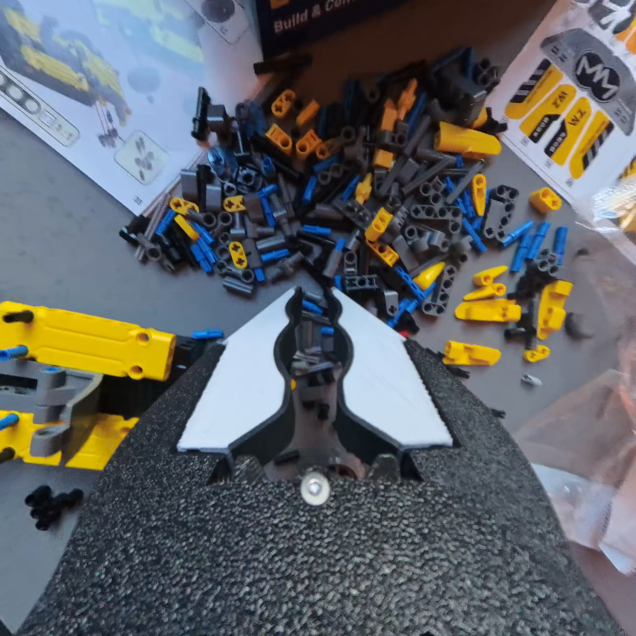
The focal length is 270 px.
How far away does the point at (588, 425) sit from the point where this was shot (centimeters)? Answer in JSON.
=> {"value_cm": 18.6}
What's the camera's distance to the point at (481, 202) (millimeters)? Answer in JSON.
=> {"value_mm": 157}
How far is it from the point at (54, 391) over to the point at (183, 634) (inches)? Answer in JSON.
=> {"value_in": 5.0}
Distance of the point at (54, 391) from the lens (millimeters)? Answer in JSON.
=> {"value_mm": 116}
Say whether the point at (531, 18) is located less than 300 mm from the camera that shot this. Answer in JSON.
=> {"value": true}
